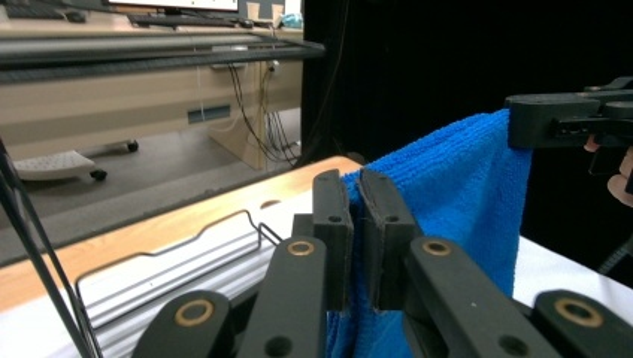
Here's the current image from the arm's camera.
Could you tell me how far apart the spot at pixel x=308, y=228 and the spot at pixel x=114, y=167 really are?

roughly 6.4 feet

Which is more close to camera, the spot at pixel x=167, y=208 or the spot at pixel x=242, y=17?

the spot at pixel x=167, y=208

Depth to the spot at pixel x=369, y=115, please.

roughly 5.3 feet

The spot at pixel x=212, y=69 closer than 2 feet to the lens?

no

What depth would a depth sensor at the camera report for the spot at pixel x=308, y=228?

roughly 0.3 feet

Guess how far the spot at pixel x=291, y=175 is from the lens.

roughly 2.1 feet

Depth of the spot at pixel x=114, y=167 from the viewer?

roughly 5.6 feet

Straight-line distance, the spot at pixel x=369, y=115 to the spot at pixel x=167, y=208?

roughly 3.4 feet

